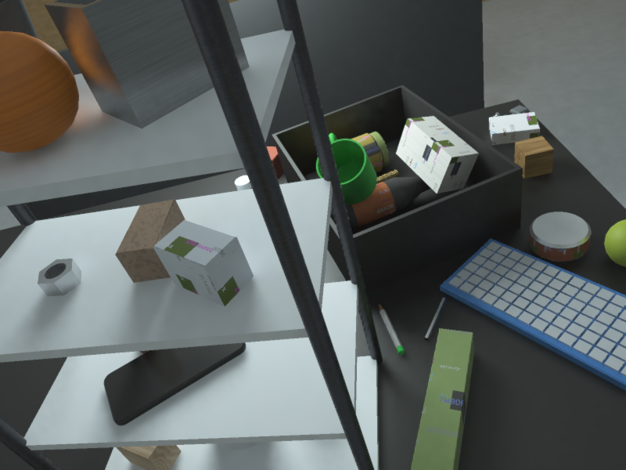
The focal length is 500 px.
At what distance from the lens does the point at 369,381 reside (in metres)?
0.670

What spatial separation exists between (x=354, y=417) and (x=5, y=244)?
1.090 meters

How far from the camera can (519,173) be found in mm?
767

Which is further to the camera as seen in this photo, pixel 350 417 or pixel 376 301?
pixel 376 301

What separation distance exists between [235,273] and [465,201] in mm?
472

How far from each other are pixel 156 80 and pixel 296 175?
60.0 centimetres

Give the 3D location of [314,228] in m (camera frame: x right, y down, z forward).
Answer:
(0.002, -0.006, 0.454)

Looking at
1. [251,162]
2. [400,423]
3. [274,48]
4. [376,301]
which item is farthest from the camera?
[376,301]

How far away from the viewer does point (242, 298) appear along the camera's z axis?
40.6cm

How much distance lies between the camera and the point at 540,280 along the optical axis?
0.723 meters

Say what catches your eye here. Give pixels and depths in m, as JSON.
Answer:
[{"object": "nut", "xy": [63, 280], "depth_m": 0.460}, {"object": "box", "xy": [436, 153], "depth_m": 0.853}, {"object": "keyboard", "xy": [547, 306], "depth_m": 0.690}]

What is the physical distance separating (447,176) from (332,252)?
9.20 inches

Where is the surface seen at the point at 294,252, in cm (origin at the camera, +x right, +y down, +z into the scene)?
(-1.1, 1.1, 31.1)

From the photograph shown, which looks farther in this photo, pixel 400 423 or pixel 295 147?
pixel 295 147

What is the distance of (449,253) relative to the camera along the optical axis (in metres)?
0.815

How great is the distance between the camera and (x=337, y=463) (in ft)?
1.957

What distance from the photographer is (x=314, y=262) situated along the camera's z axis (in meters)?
0.419

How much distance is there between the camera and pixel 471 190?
75.4 cm
